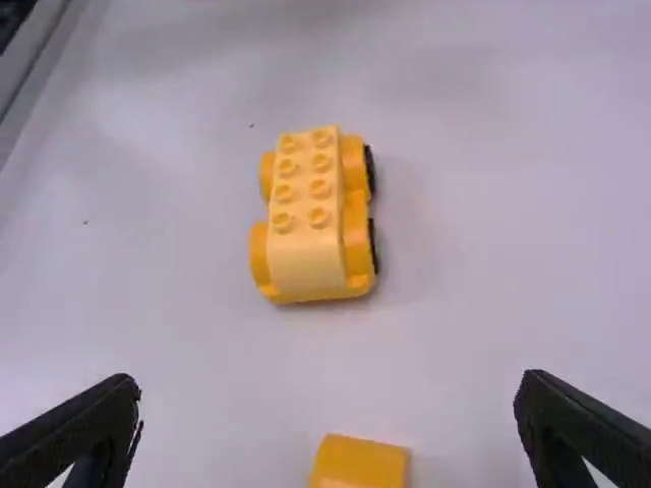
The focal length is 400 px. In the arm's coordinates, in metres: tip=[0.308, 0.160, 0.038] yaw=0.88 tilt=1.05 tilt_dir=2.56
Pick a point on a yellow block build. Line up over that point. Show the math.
Yellow block build: at (312, 251)
Spot straight below the gripper: (366, 437)
Error right in the picture ~ -0.015 m
Error up in the picture ~ 0.068 m
Picture right, in the arm's axes = (cos(yaw), sin(yaw)) = (cos(0.88), sin(0.88)) = (0.637, 0.771)
Picture up, in the arm's axes = (-sin(yaw), cos(yaw)) = (-0.771, 0.637)
Move = error right * picture right + error up * picture up = -0.015 * (0.637, 0.771) + 0.068 * (-0.771, 0.637) = (-0.062, 0.032) m
New position = tip + move = (0.308, 0.160) + (-0.062, 0.032) = (0.246, 0.192) m
Length of the move = sqrt((-0.062)**2 + 0.032**2) = 0.070 m
Lined up already (within 0.02 m)? 0.070 >= 0.02, so no
